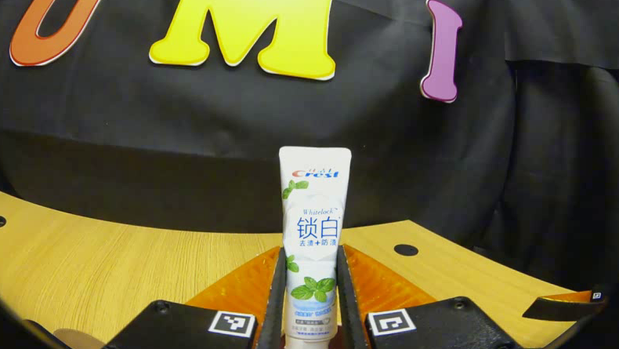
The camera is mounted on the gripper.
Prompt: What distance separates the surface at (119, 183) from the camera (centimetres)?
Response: Around 33.7 cm

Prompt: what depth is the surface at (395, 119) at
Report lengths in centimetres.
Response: Around 49.3 cm

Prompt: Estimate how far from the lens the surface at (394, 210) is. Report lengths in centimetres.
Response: Around 55.3 cm

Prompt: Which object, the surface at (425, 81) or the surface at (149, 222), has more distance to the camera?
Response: The surface at (425, 81)

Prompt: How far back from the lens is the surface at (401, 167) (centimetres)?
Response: Around 52.8 cm

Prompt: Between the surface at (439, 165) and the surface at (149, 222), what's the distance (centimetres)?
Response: Around 63.4 cm

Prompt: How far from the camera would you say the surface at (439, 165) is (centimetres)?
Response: Around 55.0 cm

